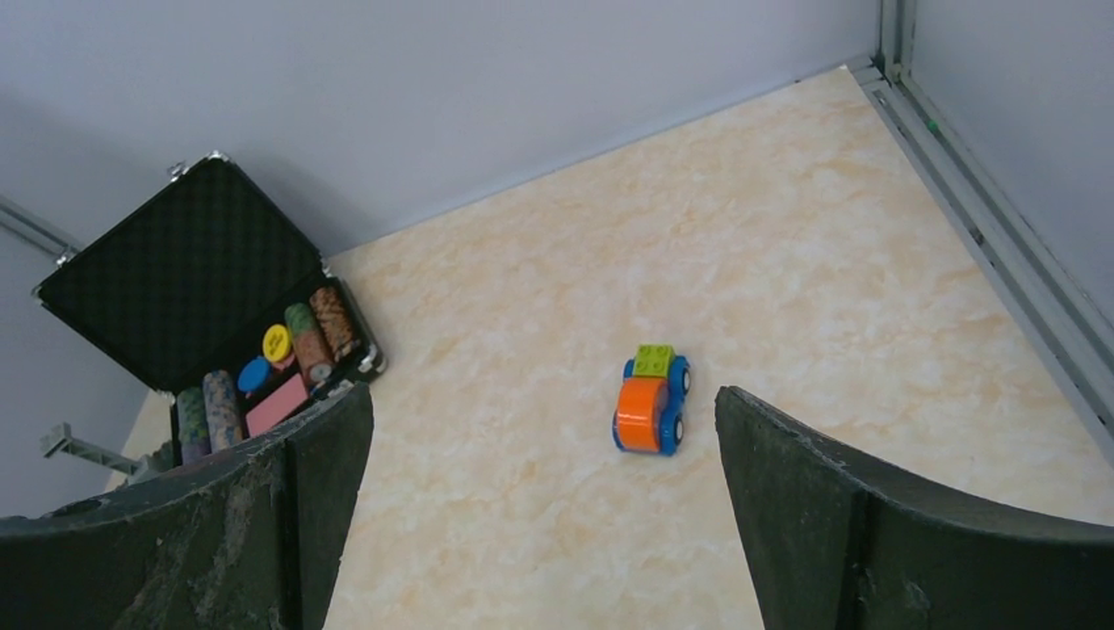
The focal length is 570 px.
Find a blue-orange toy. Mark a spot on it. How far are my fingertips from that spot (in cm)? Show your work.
Where the fingertips would meet: at (542, 397), depth: about 14.9 cm
Blue-orange toy: at (648, 425), depth: about 47.1 cm
Ahead = object depth - fingertip depth = 47.1 - 14.9 = 32.2 cm
Right of the fingertips: about 7.9 cm
Down from the fingertips: about 6.8 cm
Distance = sqrt(ahead^2 + right^2 + down^2) = sqrt(32.2^2 + 7.9^2 + 6.8^2) = 33.8 cm
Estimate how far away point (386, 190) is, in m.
0.83
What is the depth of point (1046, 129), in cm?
45.5
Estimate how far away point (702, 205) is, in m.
0.65
